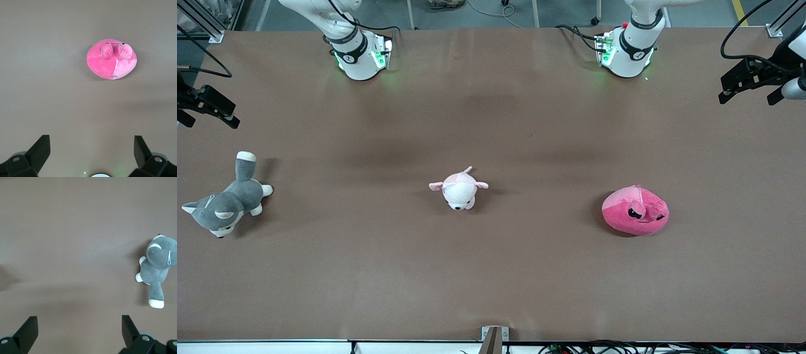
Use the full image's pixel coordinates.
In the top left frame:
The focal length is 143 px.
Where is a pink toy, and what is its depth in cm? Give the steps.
Position in the image: (111, 61)
Opposite edges: (88, 51), (134, 67)
Size in pixels = sqrt((134 - 88)^2 + (67 - 51)^2) = 49 px
Actual size ≈ 18.3 cm
Depth = focal length * actual size / size in pixels = 143 * 18.3 / 49 = 53.4 cm
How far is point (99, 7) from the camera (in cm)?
58.7
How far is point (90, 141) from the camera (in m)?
0.674
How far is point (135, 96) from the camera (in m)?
0.641
